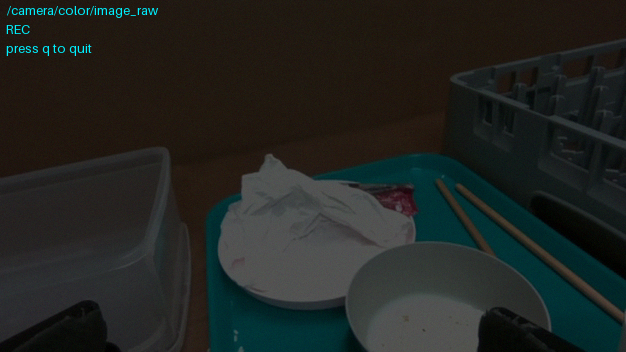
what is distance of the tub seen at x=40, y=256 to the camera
Around 402 millimeters.
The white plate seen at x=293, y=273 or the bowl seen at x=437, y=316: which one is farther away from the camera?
The white plate.
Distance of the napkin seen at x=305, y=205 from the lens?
Around 335 millimeters.
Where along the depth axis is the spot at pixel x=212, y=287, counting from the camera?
Around 330 millimeters.
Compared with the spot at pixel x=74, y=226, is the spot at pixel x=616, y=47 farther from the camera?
Yes.
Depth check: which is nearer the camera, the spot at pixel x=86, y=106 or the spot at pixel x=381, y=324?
The spot at pixel x=381, y=324.
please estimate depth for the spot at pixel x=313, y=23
Around 560 millimeters.
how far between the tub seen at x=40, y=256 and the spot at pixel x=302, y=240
Around 290 millimeters.
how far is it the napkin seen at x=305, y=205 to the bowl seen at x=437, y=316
Around 133 millimeters.
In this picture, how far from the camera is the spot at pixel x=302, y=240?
Around 345 millimeters.
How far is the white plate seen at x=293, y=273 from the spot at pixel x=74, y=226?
Around 237 millimeters.
